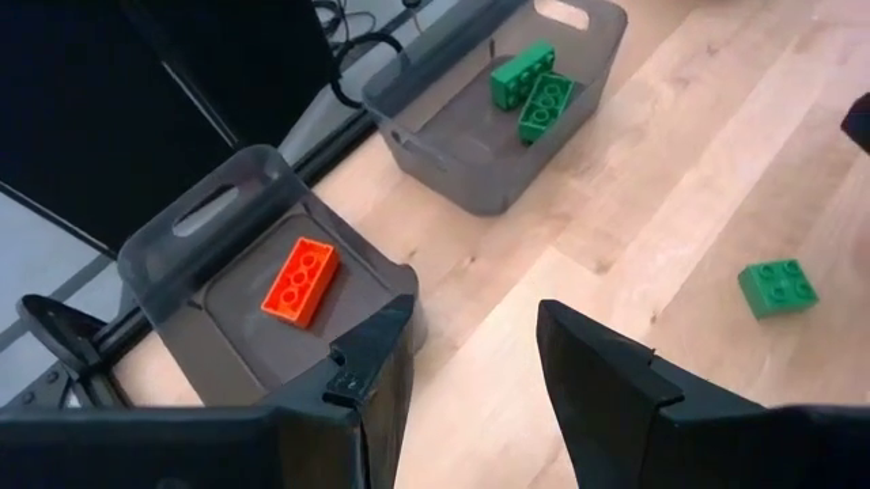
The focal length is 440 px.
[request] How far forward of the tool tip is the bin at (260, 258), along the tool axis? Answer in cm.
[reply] 25.7 cm.
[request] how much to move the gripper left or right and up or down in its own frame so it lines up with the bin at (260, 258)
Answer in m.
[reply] Left 0.165 m, then down 0.082 m.
